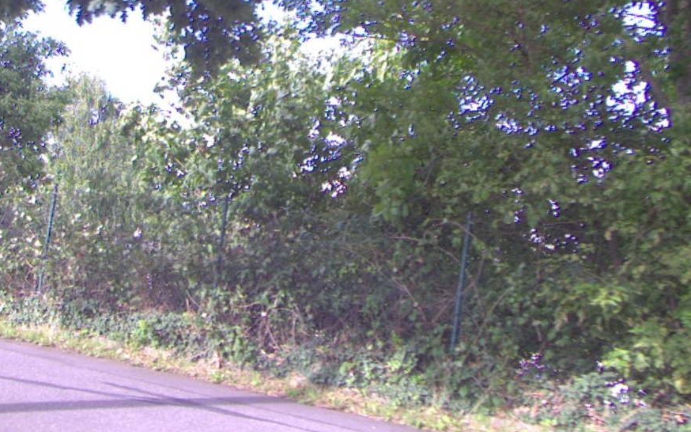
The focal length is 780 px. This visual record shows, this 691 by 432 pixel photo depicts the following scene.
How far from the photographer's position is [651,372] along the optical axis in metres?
7.06

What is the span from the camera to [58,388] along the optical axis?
6.60m

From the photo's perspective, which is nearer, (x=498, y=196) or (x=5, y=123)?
(x=498, y=196)

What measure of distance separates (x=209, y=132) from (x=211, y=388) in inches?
155

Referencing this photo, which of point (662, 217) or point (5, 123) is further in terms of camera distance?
point (5, 123)

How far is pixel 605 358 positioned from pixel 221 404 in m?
3.55

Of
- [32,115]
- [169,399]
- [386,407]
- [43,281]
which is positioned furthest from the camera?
[32,115]

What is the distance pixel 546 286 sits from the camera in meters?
7.14

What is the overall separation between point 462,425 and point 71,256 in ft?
17.0

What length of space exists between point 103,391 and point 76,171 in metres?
41.9

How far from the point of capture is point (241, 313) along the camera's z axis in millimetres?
8248

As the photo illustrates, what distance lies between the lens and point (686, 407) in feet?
22.6

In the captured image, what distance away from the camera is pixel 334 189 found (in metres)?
11.0

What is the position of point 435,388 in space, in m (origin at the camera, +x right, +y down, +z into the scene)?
(0.81, 1.55, 7.40)

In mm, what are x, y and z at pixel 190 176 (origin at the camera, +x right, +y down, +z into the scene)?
(-2121, -530, 10484)

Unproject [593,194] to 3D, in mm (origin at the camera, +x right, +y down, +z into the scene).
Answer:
(2087, -165, 7203)

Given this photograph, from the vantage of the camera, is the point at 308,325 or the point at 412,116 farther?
the point at 308,325

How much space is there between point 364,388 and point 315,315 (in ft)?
4.56

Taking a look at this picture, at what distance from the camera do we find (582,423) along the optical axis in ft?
23.0

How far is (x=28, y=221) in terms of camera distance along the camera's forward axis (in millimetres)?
11414

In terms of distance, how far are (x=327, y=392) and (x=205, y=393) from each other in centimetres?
122

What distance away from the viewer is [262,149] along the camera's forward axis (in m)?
11.4

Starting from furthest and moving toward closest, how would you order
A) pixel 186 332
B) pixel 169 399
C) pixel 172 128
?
pixel 172 128 → pixel 186 332 → pixel 169 399
